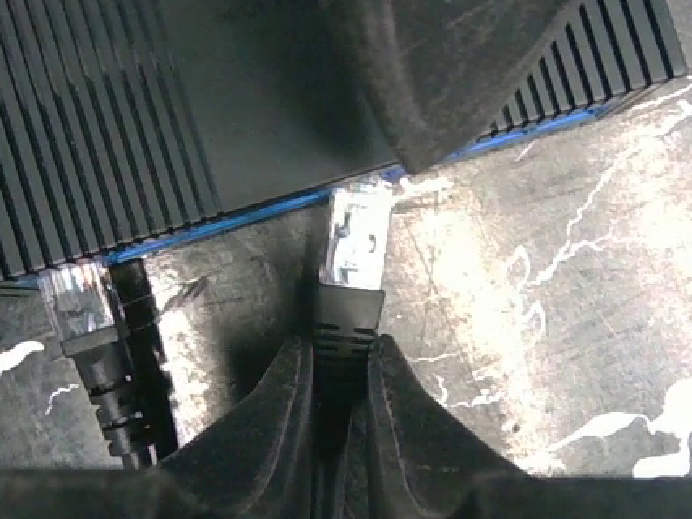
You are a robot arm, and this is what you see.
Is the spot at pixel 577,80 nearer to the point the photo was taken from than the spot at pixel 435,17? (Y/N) N
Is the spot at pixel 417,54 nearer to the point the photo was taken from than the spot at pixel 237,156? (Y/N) Y
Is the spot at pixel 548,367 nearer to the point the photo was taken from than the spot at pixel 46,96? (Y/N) N
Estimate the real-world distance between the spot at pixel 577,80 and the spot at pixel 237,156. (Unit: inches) 2.5
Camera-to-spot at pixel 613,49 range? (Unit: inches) 5.1
